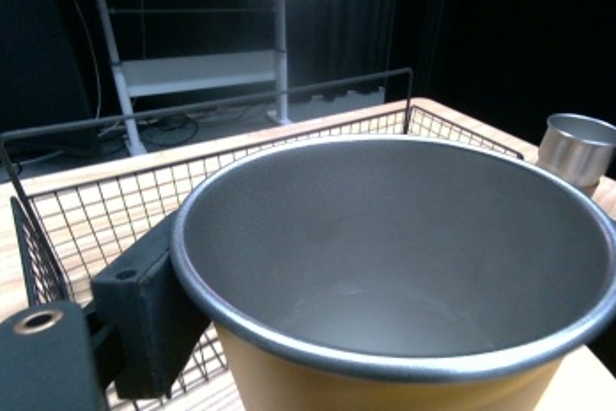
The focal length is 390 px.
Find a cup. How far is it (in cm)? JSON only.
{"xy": [579, 144], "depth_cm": 38.0}
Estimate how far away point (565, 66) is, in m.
1.144
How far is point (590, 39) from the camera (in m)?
1.069
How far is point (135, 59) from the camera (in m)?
1.743
